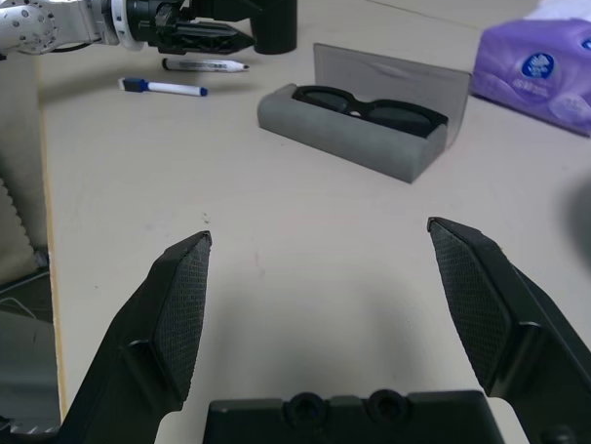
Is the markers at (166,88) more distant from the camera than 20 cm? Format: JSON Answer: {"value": true}
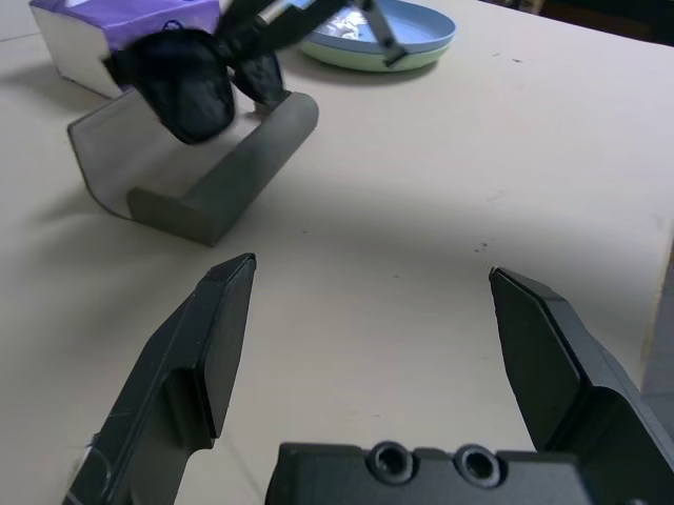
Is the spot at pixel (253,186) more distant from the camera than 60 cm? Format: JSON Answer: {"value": false}
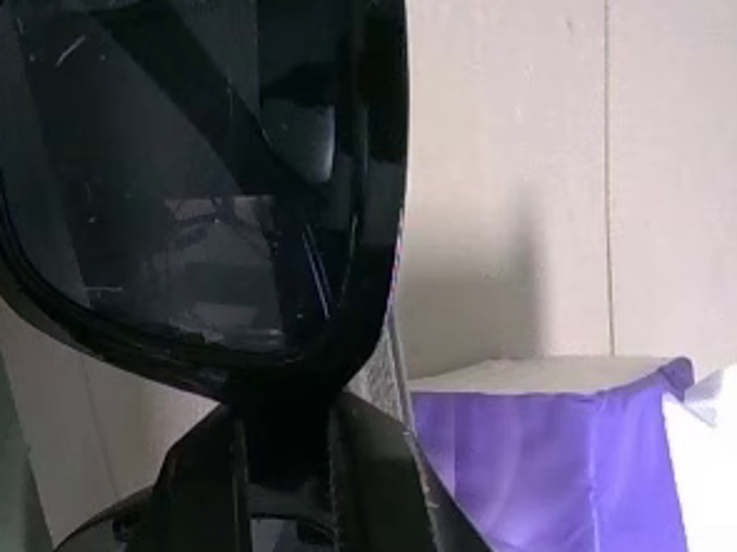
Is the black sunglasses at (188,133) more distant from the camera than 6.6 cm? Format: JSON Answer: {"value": true}
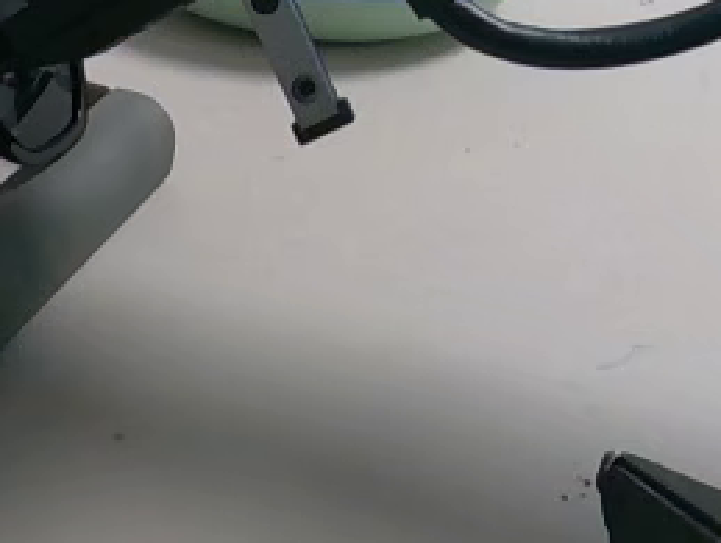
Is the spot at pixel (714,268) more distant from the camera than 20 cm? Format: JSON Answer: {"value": true}
